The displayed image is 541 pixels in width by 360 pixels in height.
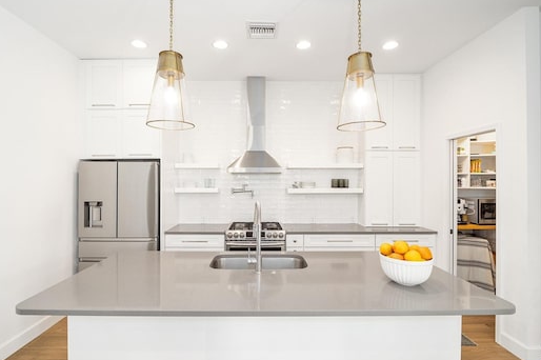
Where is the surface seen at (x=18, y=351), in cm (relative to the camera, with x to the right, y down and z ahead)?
(-222, 150, 290)

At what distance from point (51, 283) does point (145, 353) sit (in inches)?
92.0

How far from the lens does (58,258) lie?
11.4 feet

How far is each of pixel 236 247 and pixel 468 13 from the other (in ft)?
10.4

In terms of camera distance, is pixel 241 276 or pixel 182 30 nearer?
pixel 241 276

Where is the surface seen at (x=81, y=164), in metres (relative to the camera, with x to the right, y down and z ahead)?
(-2.11, -0.17, 3.70)

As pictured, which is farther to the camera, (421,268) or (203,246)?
(203,246)

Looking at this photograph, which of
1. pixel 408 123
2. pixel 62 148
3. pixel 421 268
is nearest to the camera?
pixel 421 268

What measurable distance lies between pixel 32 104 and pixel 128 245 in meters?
1.71

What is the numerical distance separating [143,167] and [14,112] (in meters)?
1.28

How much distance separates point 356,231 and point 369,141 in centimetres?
119

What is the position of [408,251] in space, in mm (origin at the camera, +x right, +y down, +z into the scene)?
(744, 383, 1844)

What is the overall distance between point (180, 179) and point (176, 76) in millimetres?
2931

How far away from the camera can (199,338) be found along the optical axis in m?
1.69

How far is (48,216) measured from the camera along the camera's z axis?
10.9 feet

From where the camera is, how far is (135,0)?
264 centimetres

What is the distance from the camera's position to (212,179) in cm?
466

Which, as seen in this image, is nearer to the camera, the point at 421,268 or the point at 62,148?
the point at 421,268

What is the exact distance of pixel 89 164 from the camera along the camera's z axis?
3702mm

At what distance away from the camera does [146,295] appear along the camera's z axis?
5.46ft

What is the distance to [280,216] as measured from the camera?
4.71 meters

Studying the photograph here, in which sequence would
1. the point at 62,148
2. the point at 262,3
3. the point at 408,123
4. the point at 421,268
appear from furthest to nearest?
1. the point at 408,123
2. the point at 62,148
3. the point at 262,3
4. the point at 421,268

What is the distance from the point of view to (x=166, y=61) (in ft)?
6.15
